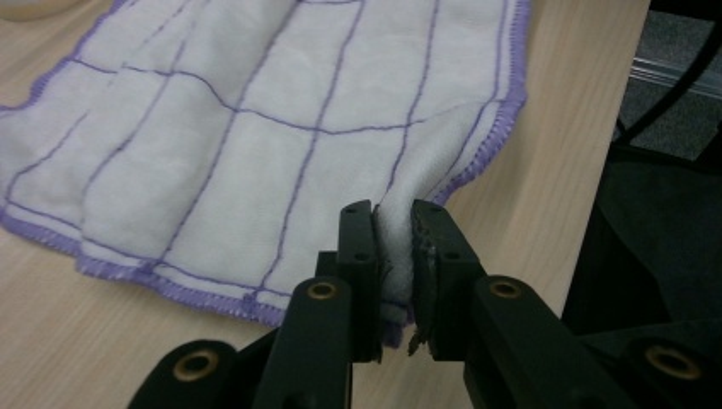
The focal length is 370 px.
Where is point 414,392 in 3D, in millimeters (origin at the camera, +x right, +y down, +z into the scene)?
(17, 60, 117)

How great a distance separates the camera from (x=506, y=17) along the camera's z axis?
0.19 m

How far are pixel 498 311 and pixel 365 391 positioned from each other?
0.07 m

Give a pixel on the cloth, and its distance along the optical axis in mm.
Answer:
(394,247), 99 mm

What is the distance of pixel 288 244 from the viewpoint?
14.3cm

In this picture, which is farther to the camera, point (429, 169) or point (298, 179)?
point (298, 179)

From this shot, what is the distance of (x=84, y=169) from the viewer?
0.550ft

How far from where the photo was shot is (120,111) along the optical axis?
0.18 meters

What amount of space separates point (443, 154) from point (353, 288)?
0.07 meters

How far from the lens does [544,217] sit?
0.14m

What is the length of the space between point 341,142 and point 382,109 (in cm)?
2.6

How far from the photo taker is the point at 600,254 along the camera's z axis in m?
0.23

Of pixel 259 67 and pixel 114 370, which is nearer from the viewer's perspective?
pixel 114 370

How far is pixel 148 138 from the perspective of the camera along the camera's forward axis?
0.572ft

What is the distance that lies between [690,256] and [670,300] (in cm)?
3.3

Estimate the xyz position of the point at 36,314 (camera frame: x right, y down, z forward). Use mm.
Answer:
(-120, 41, 136)

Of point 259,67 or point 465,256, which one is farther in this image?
point 259,67

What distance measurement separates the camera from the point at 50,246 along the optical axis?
149 mm
